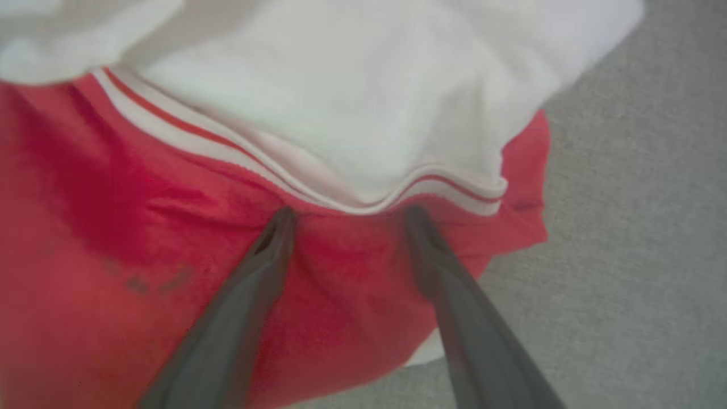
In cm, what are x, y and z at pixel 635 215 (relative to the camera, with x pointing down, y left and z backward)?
(0.8, -11.5, -11.1)

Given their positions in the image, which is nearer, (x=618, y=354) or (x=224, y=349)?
(x=224, y=349)

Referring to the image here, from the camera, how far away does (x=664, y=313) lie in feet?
0.374

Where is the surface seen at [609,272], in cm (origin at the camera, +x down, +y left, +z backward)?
(3.2, -10.5, -11.2)

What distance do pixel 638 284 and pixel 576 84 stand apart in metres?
0.089

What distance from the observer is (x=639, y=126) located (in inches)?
4.28

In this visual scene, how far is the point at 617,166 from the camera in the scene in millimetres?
110

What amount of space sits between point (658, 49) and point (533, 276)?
0.110 m

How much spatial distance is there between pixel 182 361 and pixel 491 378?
0.203 ft

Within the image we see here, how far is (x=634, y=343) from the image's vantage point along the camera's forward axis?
4.54 inches

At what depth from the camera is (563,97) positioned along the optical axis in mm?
108

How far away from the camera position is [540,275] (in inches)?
4.43

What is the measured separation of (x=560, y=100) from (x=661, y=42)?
0.179 feet

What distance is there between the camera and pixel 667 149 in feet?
0.359

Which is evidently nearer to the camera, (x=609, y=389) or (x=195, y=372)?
(x=195, y=372)

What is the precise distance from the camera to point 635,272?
112mm

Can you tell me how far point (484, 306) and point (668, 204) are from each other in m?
0.113

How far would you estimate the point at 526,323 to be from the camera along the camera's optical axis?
11.4 centimetres

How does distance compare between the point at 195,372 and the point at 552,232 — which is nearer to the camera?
the point at 195,372

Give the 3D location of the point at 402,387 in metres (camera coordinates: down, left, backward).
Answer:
(0.083, -0.018, -0.119)

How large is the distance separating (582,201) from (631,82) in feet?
0.176
